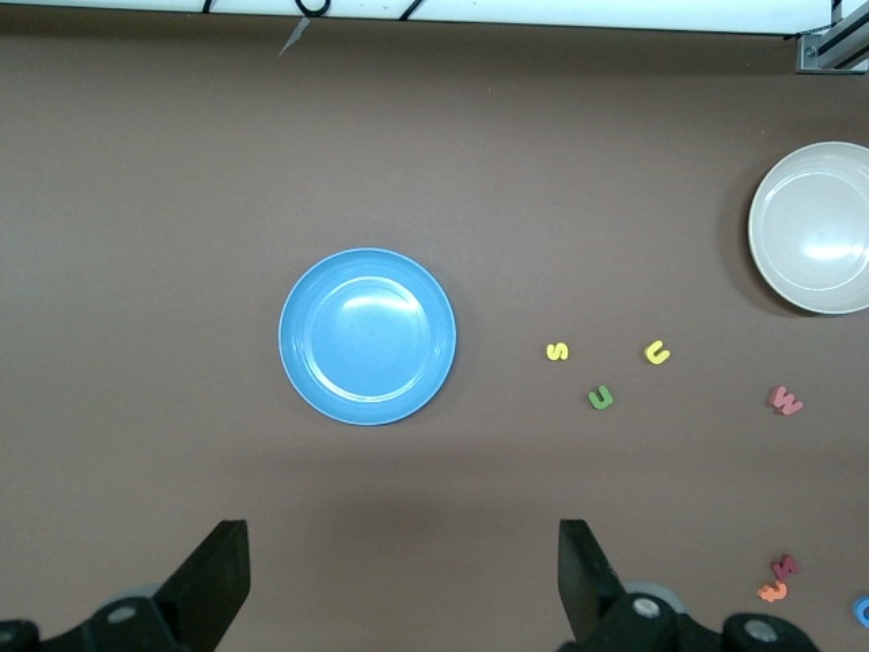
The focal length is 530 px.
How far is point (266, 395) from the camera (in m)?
0.608
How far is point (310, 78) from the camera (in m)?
0.609
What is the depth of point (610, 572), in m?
0.119
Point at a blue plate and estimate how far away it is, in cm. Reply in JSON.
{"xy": [367, 329], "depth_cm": 60.3}
